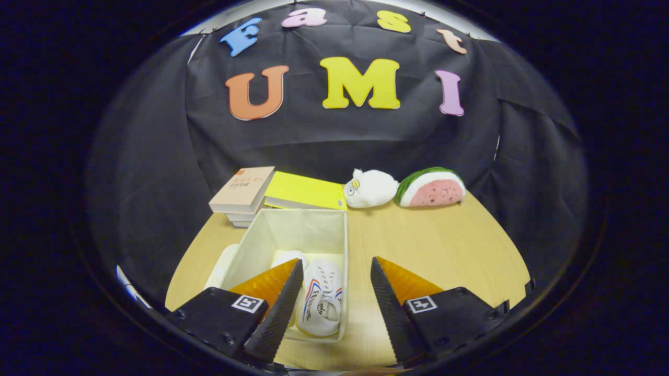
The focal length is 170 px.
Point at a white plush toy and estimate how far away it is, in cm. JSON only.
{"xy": [370, 189], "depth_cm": 53.1}
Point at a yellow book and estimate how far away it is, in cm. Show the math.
Pixel: (296, 192)
Opposite edges: (268, 187), (345, 203)
Span in the image = sqrt((345 - 268)^2 + (203 - 187)^2) = 79 px
Physical span: about 25.6 cm
Distance = focal length * physical span / span in the image = 170 * 25.6 / 79 = 55.1 cm
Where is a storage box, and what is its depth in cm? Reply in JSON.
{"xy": [307, 230], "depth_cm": 35.7}
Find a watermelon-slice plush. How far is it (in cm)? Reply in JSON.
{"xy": [433, 187], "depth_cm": 52.2}
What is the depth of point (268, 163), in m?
0.747
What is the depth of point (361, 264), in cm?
37.9
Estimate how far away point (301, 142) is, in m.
0.707
